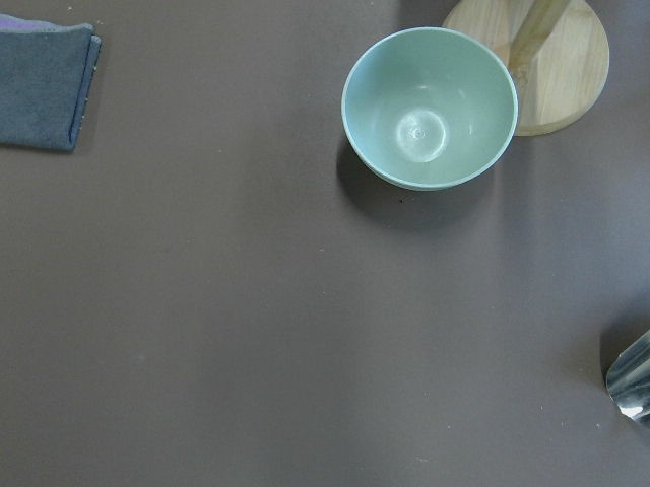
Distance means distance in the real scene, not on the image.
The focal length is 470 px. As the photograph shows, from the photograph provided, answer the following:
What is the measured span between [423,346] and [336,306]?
7.8 cm

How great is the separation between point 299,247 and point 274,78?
16.2 cm

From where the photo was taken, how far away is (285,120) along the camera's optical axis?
42.9 cm

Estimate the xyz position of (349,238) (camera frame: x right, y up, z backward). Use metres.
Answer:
(0.020, 0.003, -0.405)

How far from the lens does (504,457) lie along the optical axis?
1.196ft

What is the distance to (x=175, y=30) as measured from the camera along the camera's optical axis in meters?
0.46

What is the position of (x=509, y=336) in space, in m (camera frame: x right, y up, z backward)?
(0.148, -0.077, -0.381)

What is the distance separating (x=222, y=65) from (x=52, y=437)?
0.36m

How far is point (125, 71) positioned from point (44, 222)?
0.16 meters

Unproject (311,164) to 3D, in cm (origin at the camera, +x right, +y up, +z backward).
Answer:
(-1.3, 6.9, -42.0)

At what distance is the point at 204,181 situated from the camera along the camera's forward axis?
0.42 m

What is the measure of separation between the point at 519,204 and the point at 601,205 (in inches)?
2.66

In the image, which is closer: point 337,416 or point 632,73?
point 337,416

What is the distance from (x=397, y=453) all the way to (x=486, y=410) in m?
0.08

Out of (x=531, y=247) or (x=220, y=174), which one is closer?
(x=531, y=247)

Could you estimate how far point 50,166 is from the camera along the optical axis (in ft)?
1.43

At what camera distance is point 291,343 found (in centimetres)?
39.1

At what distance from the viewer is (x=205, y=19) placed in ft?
1.49

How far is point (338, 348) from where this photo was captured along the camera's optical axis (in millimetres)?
388

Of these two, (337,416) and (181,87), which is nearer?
(337,416)

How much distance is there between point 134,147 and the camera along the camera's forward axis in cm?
43.5
